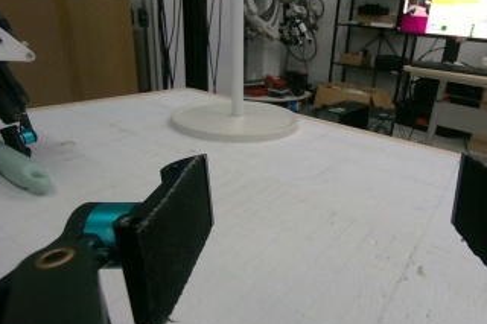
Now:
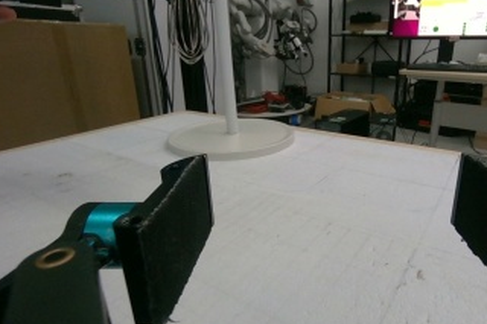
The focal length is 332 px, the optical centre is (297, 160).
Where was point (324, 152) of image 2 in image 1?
[329, 143]
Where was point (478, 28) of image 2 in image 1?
[486, 31]
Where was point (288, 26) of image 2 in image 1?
[294, 11]
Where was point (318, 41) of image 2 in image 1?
[324, 29]
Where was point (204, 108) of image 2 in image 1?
[205, 87]
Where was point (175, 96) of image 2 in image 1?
[177, 72]
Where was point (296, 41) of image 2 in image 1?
[301, 27]
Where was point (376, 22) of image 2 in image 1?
[384, 15]
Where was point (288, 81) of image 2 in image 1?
[290, 67]
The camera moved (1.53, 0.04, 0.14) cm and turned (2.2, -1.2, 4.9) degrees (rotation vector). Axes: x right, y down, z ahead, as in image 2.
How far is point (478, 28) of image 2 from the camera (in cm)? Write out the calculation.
In image 1: (486, 31)
Lens distortion: small
Without the rotation = (486, 31) rotated by (-2.2, 1.2, -4.9) degrees = (481, 28)
Disparity in x = 481 − 478 = 3 px, too small to triangulate
Depth by eye ≈ 161.4 cm
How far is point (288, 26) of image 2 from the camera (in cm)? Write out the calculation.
In image 1: (294, 11)
Lens distortion: small
Without the rotation = (294, 11) rotated by (-2.2, 1.2, -4.9) degrees = (289, 27)
Disparity in x = 289 − 288 = 1 px, too small to triangulate
Depth by eye ≈ 326.0 cm
